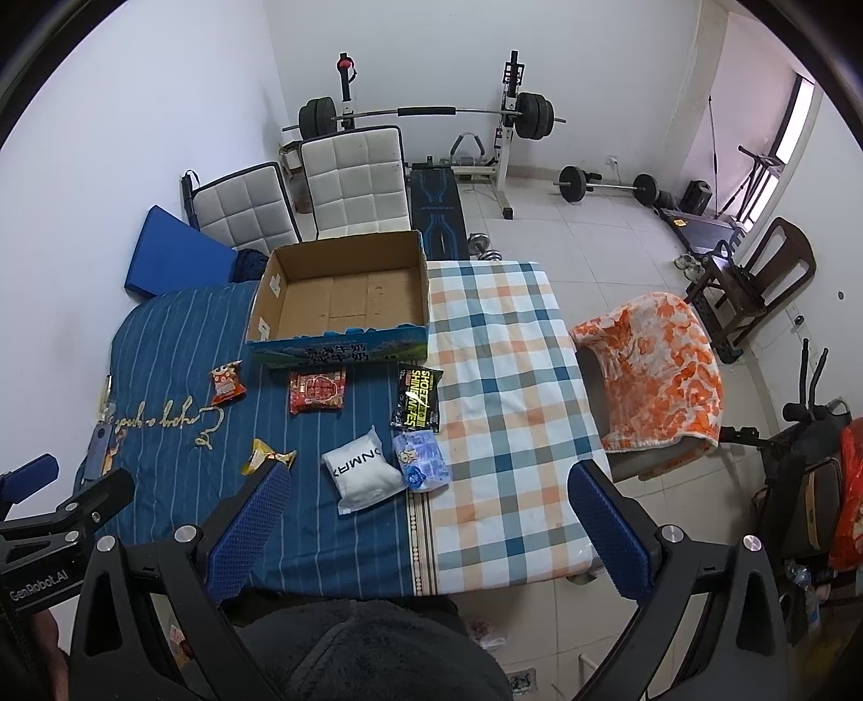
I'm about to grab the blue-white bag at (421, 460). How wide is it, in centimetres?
6.7 cm

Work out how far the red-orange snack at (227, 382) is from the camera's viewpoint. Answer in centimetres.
57.6 cm

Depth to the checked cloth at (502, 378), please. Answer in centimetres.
60.6 cm

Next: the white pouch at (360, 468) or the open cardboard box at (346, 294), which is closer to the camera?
The white pouch

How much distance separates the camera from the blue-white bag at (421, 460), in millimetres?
488 mm

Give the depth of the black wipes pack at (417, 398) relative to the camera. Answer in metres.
0.576 m

